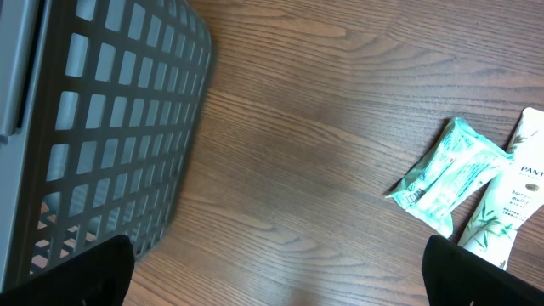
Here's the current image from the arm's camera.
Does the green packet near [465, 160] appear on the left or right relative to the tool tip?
Right.

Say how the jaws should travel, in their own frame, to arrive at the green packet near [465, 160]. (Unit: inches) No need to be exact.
Right 9 in, then down 3 in, then forward 8 in.

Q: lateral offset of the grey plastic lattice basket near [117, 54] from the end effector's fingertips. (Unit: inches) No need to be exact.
Left 4 in.

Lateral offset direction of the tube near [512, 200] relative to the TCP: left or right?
Right.

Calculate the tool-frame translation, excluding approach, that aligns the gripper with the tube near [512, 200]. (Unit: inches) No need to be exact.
Right 11 in, then down 4 in.

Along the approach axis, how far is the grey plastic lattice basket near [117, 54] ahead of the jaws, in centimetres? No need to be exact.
14 cm.

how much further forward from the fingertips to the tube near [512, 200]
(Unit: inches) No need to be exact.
7 in.

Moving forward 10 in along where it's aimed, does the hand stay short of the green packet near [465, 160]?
No.

